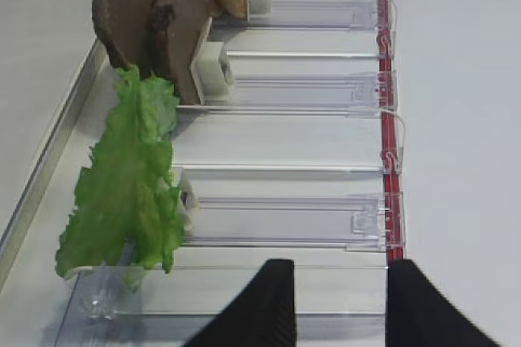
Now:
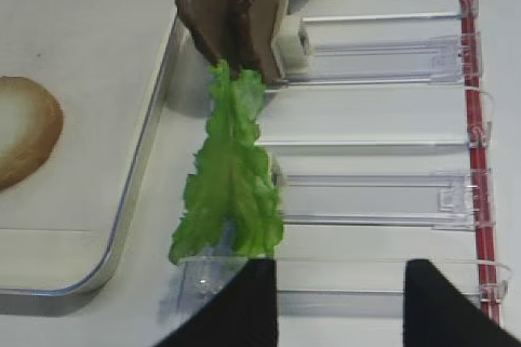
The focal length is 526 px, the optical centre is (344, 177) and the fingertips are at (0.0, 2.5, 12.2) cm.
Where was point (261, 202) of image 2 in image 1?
[161, 203]
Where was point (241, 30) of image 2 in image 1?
[159, 47]
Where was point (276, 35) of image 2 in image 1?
[195, 58]
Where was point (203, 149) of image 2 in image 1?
[100, 142]
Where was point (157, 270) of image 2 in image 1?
[44, 296]
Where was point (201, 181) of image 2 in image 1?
[97, 176]
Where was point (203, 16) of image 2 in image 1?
[120, 32]
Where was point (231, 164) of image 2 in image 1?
[135, 173]
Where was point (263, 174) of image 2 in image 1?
[165, 173]
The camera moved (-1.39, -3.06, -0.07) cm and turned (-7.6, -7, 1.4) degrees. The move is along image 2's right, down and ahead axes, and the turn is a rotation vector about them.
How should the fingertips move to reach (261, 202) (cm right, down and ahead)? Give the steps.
Same point in image 1: (161, 203)
Lens distortion: small
Without the rotation = (161, 203) rotated by (7.6, 7, -1.4) degrees = (230, 137)
Shift in y = 137 − 202 = -65 px
Pixels from centre = 137 − 177 = -40 px
Depth = (focal length × move down − pixels from centre × move ahead) ÷ shift = (526 × (-3.06) − (-40) × (-0.07)) ÷ (-65) = (-1609.56 − 2.8) ÷ (-65) = -1612.36 ÷ (-65) = 24.8 cm
Right of the camera = (x − centre x) × depth ÷ focal length = (261 − 344) × 24.8 ÷ 526 = -3.9 cm
Down from the camera = (y − centre y) × depth ÷ focal length = (202 − 177) × 24.8 ÷ 526 = 1.2 cm
Offset = (right, down, depth) − fingertips = (-3.9, 1.2, 24.8) − (0.0, 2.5, 12.2) = (-3.9, -1.3, 12.6) cm
If I closed now, would that point be between the fingertips? no
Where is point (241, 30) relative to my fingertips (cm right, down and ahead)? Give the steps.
Same point in image 1: (159, 47)
Lens distortion: small
Without the rotation = (159, 47) rotated by (7.6, 7, -1.4) degrees = (219, -20)
Shift in y = -20 − 30 = -50 px
Pixels from centre = -20 − 177 = -197 px
Depth = (focal length × move down − pixels from centre × move ahead) ÷ shift = (526 × (-3.06) − (-197) × (-0.07)) ÷ (-50) = (-1609.56 − 13.79) ÷ (-50) = -1623.35 ÷ (-50) = 32.5 cm
Right of the camera = (x − centre x) × depth ÷ focal length = (241 − 344) × 32.5 ÷ 526 = -6.4 cm
Down from the camera = (y − centre y) × depth ÷ focal length = (30 − 177) × 32.5 ÷ 526 = -9.1 cm
Offset = (right, down, depth) − fingertips = (-6.4, -9.1, 32.5) − (0.0, 2.5, 12.2) = (-6.4, -11.6, 20.3) cm
If I closed now, would that point be between the fingertips? no
